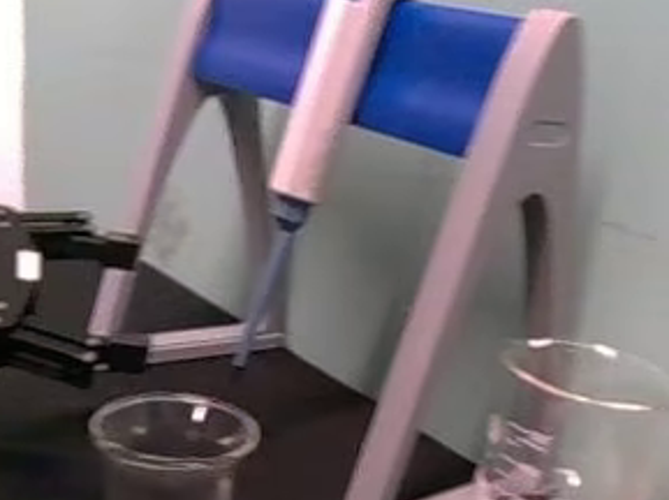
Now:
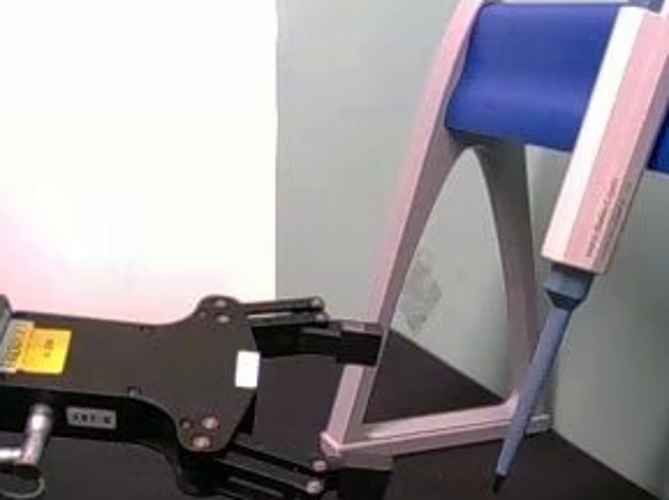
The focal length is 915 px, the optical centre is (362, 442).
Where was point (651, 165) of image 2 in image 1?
[354, 121]
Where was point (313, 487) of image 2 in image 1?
[88, 357]
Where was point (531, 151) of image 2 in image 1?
[262, 104]
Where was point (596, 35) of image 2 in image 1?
[310, 12]
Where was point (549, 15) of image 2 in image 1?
out of view
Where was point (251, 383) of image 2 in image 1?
[32, 276]
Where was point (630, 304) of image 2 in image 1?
[347, 237]
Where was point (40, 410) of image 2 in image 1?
out of view
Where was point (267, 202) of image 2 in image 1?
[13, 134]
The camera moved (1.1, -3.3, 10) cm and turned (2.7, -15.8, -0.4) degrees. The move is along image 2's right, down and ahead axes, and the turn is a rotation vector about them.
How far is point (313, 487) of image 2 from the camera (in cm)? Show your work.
Match in image 1: (88, 357)
Lens distortion: small
Without the rotation = (88, 357) rotated by (-2.7, 15.8, 0.4) degrees = (349, 402)
Shift in y = 402 − 487 = -85 px
Pixels from centre = 402 − 442 = -40 px
Depth = (focal length × move down − pixels from centre × move ahead) ÷ shift = (915 × (-3.3) − (-40) × 10) ÷ (-85) = (-3019.5 − (-400)) ÷ (-85) = -2619.5 ÷ (-85) = 30.8 cm
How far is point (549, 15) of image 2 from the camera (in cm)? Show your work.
Match in image 1: out of view, so can't triangulate
Depth ≈ 43.5 cm
